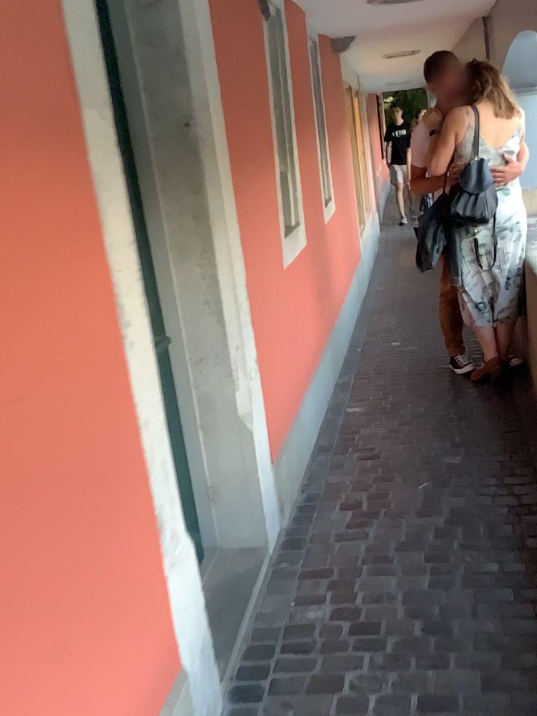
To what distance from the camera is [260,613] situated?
2.71 m

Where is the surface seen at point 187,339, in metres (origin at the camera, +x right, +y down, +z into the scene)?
(-0.26, -0.06, 2.98)

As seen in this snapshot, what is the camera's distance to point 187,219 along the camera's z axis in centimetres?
290

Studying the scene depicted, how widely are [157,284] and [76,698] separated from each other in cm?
155

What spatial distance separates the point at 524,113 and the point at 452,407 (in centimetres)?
159

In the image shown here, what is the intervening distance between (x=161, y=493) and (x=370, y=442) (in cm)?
218

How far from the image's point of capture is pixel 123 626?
67.3 inches

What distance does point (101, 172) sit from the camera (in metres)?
1.82

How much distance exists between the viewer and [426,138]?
15.6 ft

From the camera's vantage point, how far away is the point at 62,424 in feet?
5.04

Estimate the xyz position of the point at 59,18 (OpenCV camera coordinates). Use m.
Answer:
(-0.36, -0.59, 1.64)

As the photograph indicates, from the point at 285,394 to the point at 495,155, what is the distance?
6.29 feet

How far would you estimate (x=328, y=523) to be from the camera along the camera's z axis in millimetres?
3313

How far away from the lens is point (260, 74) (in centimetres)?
357

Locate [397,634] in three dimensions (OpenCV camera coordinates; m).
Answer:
(0.36, 0.77, 2.50)

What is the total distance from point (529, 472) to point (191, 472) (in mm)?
1386

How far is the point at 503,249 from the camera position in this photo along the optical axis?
187 inches
